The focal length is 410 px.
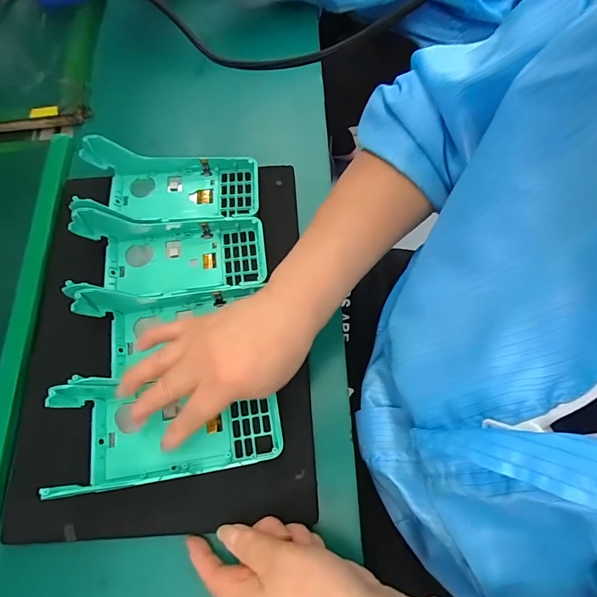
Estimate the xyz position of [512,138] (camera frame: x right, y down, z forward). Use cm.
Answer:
(11.4, -8.5, 21.9)

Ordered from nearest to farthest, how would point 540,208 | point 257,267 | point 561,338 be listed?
point 561,338
point 540,208
point 257,267

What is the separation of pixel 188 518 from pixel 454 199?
30.9 cm

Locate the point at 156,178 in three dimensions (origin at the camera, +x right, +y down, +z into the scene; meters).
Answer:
(-0.153, -0.129, 0.443)

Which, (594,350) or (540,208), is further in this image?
(540,208)

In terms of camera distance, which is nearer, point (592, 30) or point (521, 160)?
point (592, 30)

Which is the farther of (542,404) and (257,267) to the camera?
(257,267)

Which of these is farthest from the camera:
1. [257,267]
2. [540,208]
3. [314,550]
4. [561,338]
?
[257,267]

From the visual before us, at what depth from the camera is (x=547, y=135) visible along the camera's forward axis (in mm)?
209

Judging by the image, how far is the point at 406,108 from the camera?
293 millimetres

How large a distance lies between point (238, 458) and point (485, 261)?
238 mm

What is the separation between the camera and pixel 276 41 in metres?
0.696

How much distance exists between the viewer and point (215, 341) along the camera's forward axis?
295 mm

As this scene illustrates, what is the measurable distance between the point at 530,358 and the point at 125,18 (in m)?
0.602

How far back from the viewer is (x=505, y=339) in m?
0.219

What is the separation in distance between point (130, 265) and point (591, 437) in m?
0.379

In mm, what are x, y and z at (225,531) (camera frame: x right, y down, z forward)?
(-53, 169, 298)

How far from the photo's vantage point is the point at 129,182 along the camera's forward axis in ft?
1.456

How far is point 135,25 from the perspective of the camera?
53.0 cm

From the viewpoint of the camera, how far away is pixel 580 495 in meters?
0.144

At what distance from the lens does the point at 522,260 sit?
225mm

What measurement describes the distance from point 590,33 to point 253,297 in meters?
0.240

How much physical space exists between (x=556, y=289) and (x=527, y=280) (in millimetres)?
17
